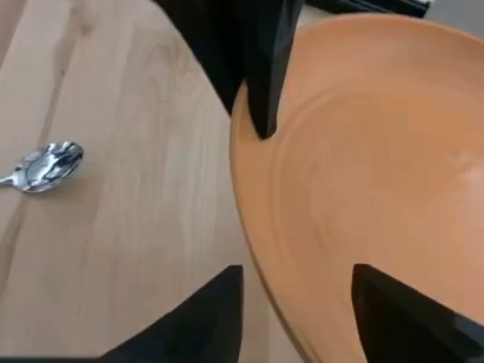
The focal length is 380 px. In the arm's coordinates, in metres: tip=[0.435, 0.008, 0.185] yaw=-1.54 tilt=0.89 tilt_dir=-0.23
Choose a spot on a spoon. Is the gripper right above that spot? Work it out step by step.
Spoon: pixel (47, 165)
Spot straight below the gripper: (193, 360)
Error right in the picture: about -0.120 m
Error up in the picture: about 0.124 m
Picture right, in the arm's axes = (cos(yaw), sin(yaw)) = (cos(-1.54), sin(-1.54)) = (0.031, -1.000)
Picture up, in the arm's axes = (-sin(yaw), cos(yaw)) = (1.000, 0.031)
Move = error right * picture right + error up * picture up = -0.120 * (0.031, -1.000) + 0.124 * (1.000, 0.031) = (0.120, 0.124) m
New position = tip + move = (0.435, 0.008) + (0.120, 0.124) = (0.555, 0.132) m
Distance to move = sqrt(0.120^2 + 0.124^2) = 0.173 m
Lined up (within 0.02 m)? 0.173 >= 0.02, so no
